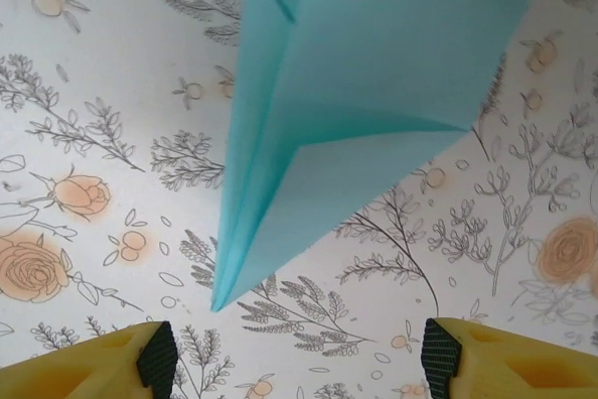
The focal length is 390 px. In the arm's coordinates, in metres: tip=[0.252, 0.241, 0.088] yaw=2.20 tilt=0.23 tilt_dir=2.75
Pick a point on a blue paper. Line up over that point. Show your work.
Blue paper: at (371, 46)
Going straight down, the gripper lands at: (263, 226)
Error right in the picture: about 0.043 m
Error up in the picture: about 0.068 m
Picture right, in the arm's axes = (cos(yaw), sin(yaw)) = (cos(2.20), sin(2.20)) = (-0.589, 0.808)
Picture up, in the arm's axes = (-sin(yaw), cos(yaw)) = (-0.808, -0.589)
Move = error right * picture right + error up * picture up = 0.043 * (-0.589, 0.808) + 0.068 * (-0.808, -0.589) = (-0.080, -0.005) m
Target = tip + move = (0.252, 0.241) + (-0.080, -0.005) = (0.172, 0.236) m
Distance to move = sqrt((-0.080)^2 + (-0.005)^2) = 0.080 m
Already lined up (within 0.02 m)? 0.080 >= 0.02, so no
